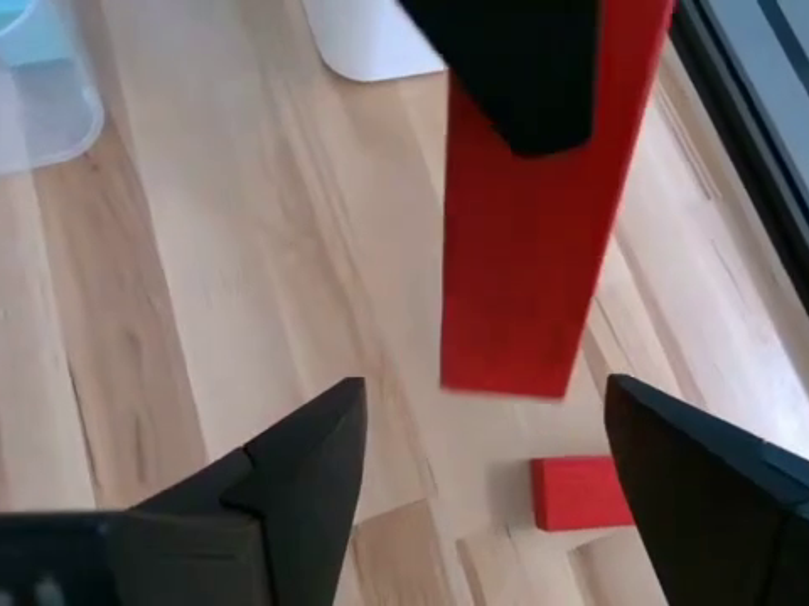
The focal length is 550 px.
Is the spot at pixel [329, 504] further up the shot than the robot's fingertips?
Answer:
nope
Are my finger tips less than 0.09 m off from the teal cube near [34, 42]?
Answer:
nope
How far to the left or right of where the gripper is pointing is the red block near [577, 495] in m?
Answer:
0.049 right
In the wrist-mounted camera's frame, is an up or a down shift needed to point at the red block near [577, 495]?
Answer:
down
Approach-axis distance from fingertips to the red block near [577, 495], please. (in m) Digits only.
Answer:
0.099
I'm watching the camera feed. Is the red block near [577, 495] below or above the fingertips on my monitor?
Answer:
below
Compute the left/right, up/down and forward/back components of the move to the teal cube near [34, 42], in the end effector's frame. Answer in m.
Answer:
0.153 left, 0.075 up and 0.114 forward
